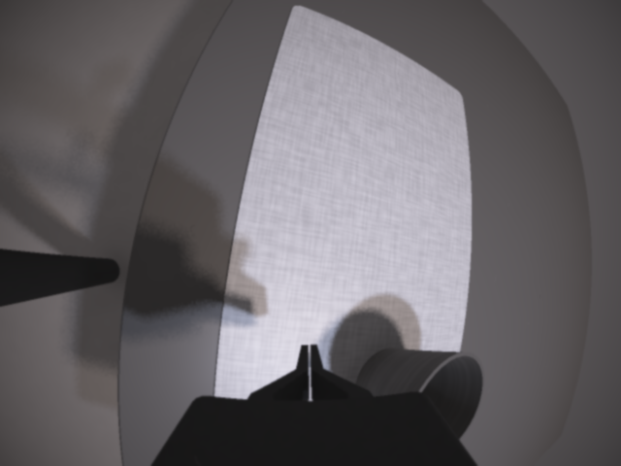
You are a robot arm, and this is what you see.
Compute the depth of the cup at pixel [443, 389] in camera coordinates.
roughly 0.20 m

Compute the depth of the point at [271, 291] in camera coordinates.
roughly 0.20 m

Compute the depth of the point at [509, 360] in camera coordinates.
roughly 0.32 m

Compute the depth of the point at [533, 302] in camera coordinates.
roughly 0.36 m

